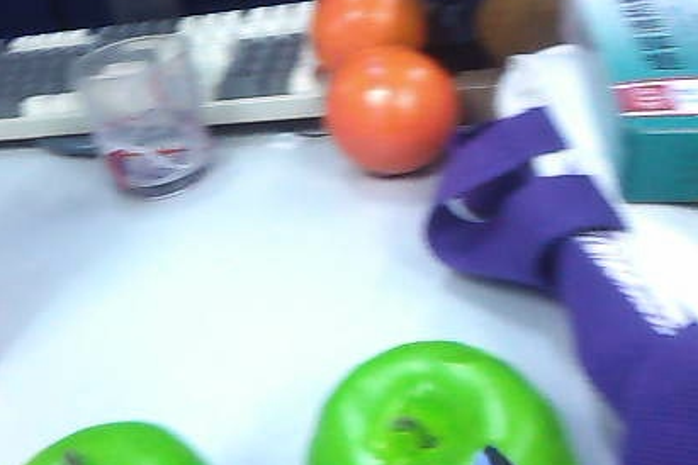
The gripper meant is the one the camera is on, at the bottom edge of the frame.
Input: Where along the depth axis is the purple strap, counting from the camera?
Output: 33.5 centimeters
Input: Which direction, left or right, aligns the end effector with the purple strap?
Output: Right
